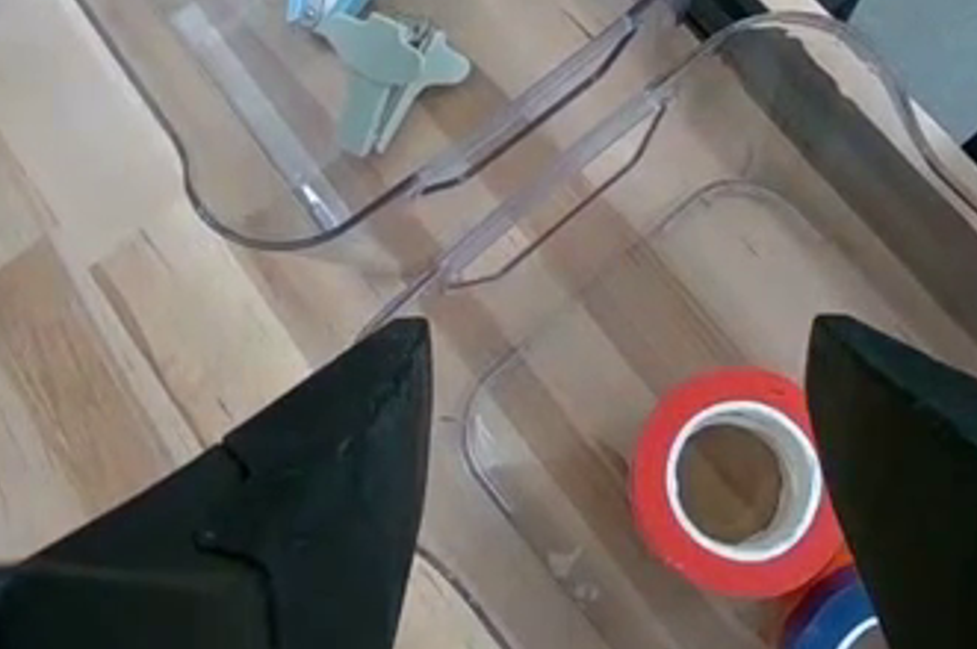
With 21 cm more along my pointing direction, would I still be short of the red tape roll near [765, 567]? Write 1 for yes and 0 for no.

0

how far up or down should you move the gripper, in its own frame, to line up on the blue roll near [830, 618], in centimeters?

13.7 cm down.

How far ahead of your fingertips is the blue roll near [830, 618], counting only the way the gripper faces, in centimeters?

9.8 cm.

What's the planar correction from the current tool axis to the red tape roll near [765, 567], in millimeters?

49 mm right and 128 mm down.

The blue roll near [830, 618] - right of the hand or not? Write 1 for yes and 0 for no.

1

